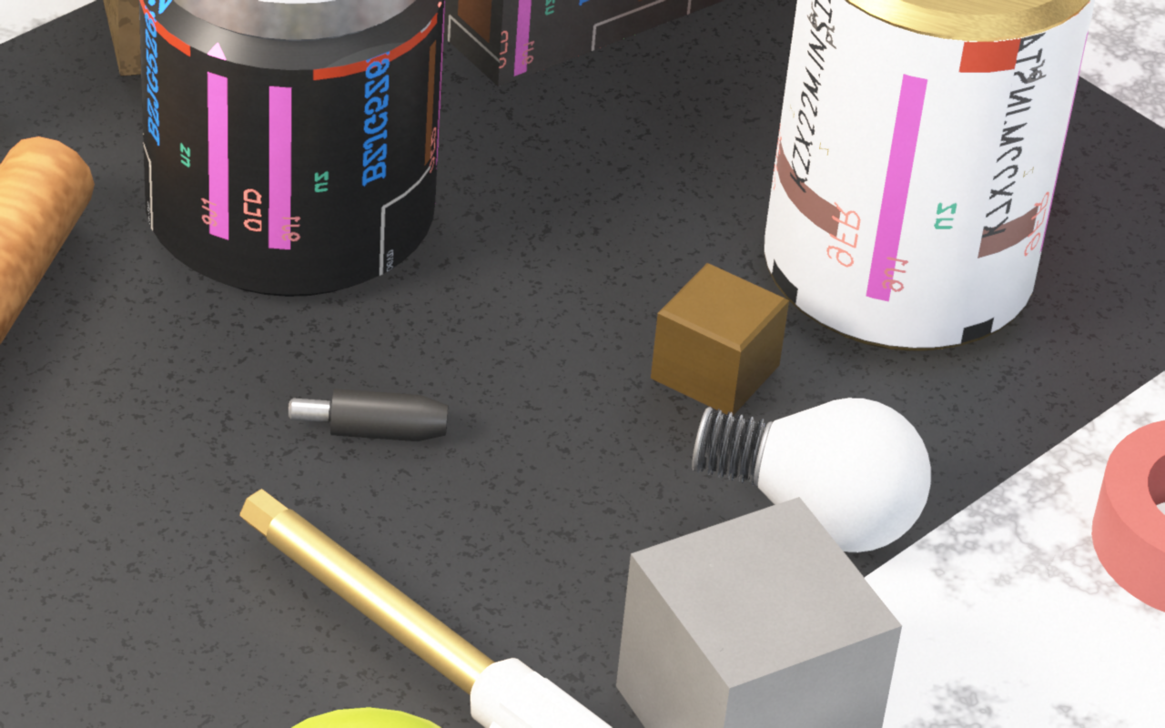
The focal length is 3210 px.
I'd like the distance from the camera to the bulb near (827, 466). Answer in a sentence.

From the lens, the bulb near (827, 466) is about 77.1 centimeters away.

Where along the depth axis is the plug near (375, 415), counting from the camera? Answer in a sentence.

In camera coordinates, the plug near (375, 415) has a depth of 80.5 centimeters.

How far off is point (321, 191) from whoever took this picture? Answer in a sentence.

The z-distance from the camera to point (321, 191) is 82.1 centimeters.

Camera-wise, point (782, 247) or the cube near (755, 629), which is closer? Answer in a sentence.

In the depth comparison of point (782, 247) and the cube near (755, 629), the closer one is the cube near (755, 629).

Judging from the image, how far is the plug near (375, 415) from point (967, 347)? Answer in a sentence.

The vector from the plug near (375, 415) to point (967, 347) has a length of 16.3 centimeters.

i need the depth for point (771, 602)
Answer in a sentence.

The range from the camera to point (771, 602) is 71.8 centimeters.

